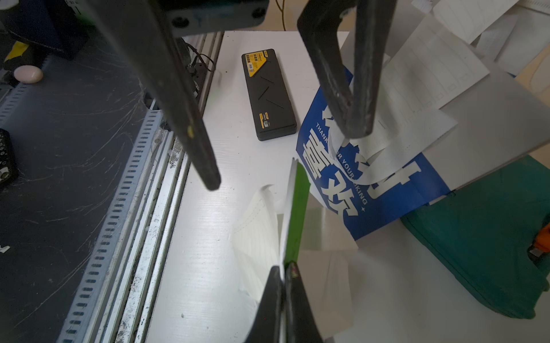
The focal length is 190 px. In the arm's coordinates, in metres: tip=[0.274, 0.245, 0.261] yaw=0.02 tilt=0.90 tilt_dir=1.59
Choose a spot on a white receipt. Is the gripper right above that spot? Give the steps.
White receipt: at (467, 17)
Spot straight below the gripper: (280, 268)
Gap right in the image ≈ 0.213 m
Gap up in the image ≈ 0.247 m
Image right, in the arm's axes = (cos(yaw), sin(yaw)) = (cos(0.02), sin(0.02)) = (1.000, 0.020)
Image up, in the arm's axes = (-sin(yaw), cos(yaw)) = (-0.020, 1.000)
Move = gap right · image right + gap up · image up = 0.213 · (1.000, 0.020) + 0.247 · (-0.020, 1.000) = (0.208, 0.251) m
New position = tip + move = (0.274, 0.245) + (0.208, 0.251) = (0.482, 0.496) m
Length of the move = √(0.208² + 0.251²) = 0.326 m
Lined up (within 0.02 m)? 0.326 ≥ 0.02, so no
